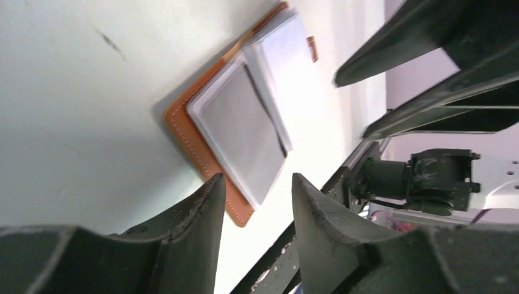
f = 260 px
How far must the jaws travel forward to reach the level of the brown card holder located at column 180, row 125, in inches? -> 0.6
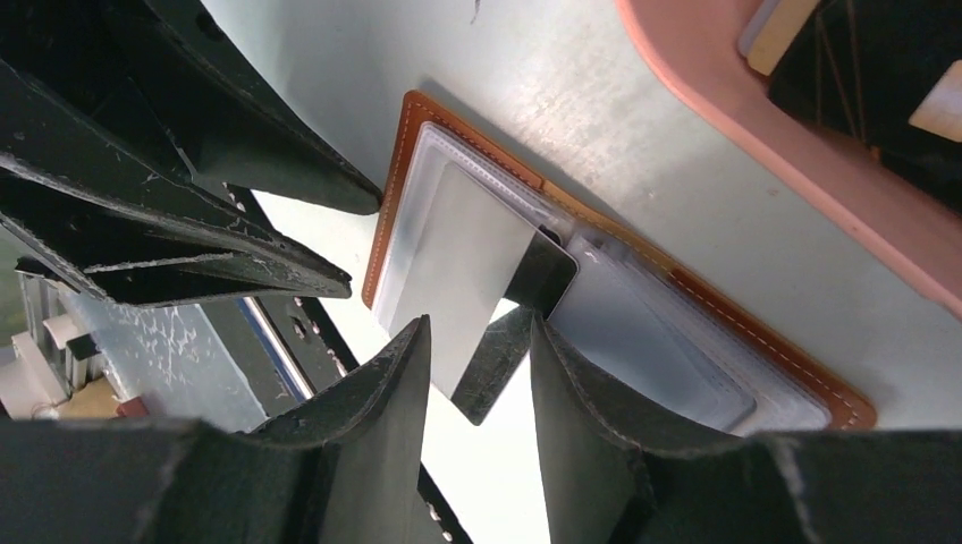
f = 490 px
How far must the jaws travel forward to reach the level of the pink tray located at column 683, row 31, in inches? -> 0.2
